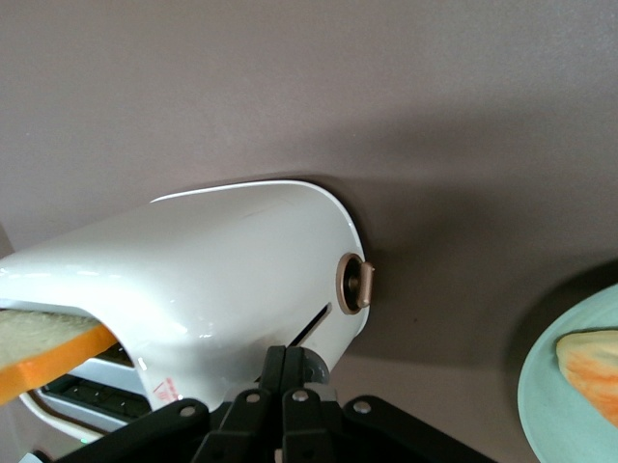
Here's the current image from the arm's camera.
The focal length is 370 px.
3D distance between the pale grey toaster button at <315, 367> and the copper-ringed round dial at <352, 285>: 8.8 centimetres.
closer to camera (the pale grey toaster button at <315, 367> vs the copper-ringed round dial at <352, 285>): The pale grey toaster button.
the surface at <493, 239> or the surface at <293, 435> farther away: The surface at <493, 239>.
